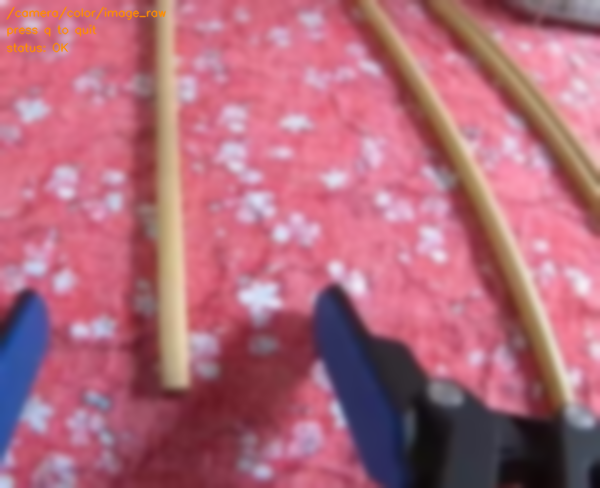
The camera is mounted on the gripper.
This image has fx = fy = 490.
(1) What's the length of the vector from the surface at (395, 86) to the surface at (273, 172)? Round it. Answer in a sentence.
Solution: It comes to 7cm.
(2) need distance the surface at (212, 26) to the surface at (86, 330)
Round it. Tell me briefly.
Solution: Straight line: 13cm.
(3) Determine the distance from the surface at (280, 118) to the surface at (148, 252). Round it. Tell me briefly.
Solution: Looks like 7cm.
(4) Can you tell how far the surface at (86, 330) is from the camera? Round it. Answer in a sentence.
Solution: I'd say 12cm.
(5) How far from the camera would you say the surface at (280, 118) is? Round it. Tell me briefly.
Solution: Looks like 16cm.
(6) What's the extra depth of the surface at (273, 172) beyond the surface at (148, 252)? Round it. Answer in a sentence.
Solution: Depth difference is 2cm.
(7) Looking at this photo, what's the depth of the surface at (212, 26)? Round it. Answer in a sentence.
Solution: The depth is 19cm.
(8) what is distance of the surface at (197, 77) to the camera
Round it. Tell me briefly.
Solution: 17cm, roughly.
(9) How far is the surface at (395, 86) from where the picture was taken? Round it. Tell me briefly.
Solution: Depth: 18cm.
